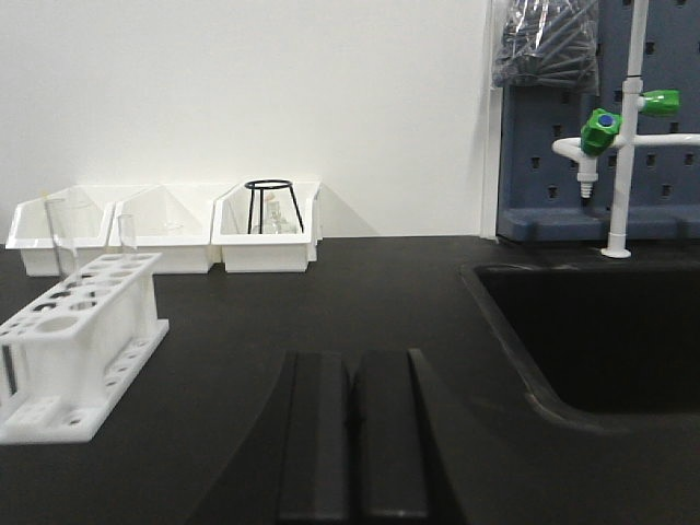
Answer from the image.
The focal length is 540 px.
What is the distance between the camera and the point at [510, 388] in centimetres? Leave out the unit.
Answer: 51.4
What is the distance between the camera and the point at [375, 151] in centimetres? Leave out the unit.
Answer: 103.0
How far away does the point at [342, 509] sit from the point where this was shot in centimetres? Leave out the unit.
Answer: 7.2
How far from the camera would you say the point at [37, 147] is in centimetres? Leave out the unit.
Answer: 103.0
